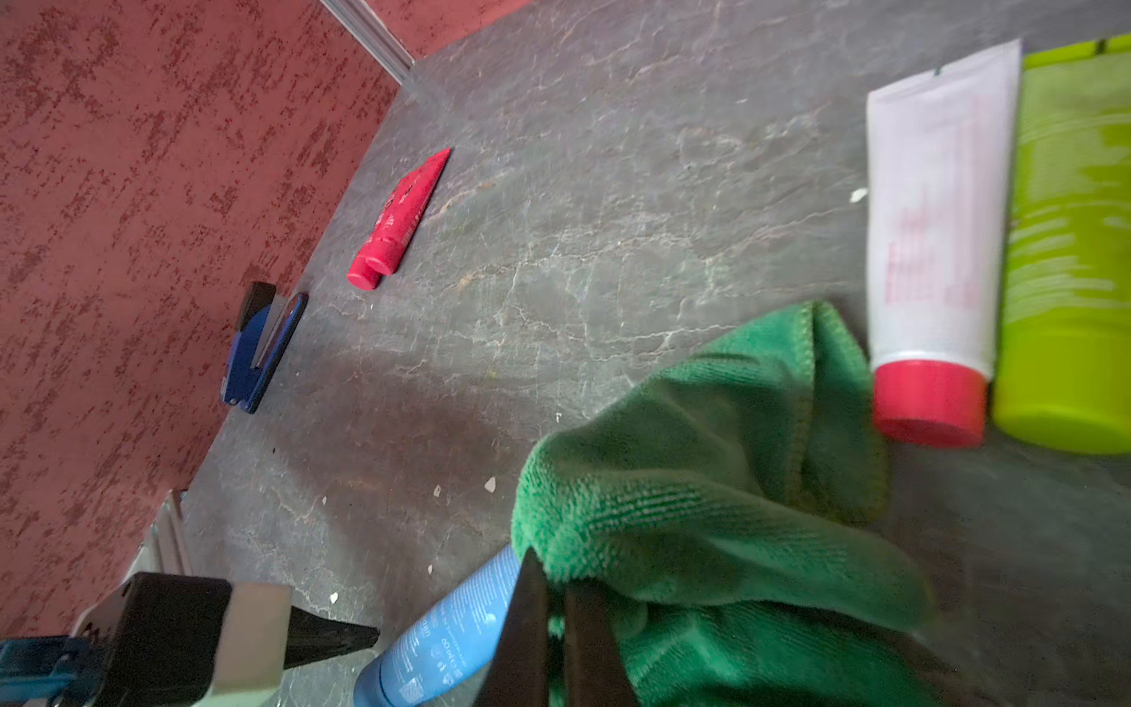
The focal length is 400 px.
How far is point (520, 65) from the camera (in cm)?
43.3
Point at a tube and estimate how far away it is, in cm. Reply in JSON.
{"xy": [944, 116], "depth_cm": 16.1}
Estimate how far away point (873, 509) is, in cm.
14.0
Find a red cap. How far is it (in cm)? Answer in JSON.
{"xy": [928, 408], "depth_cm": 12.3}
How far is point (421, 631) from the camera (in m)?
0.20
